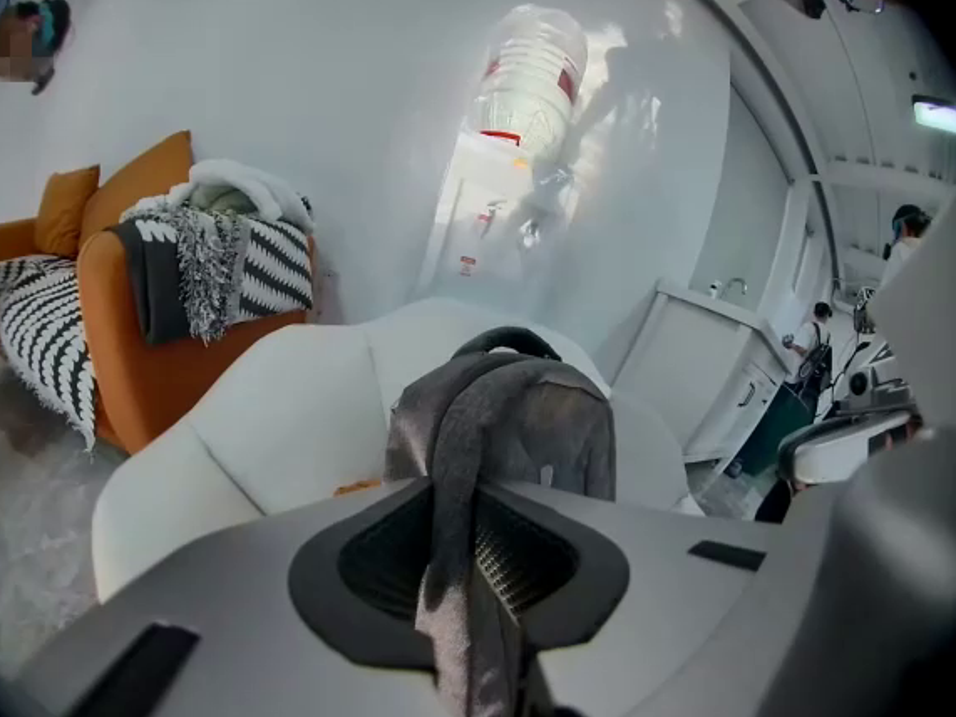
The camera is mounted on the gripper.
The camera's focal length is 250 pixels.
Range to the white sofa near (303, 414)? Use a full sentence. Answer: As far as I can tell, the white sofa near (303, 414) is 255 millimeters from the camera.
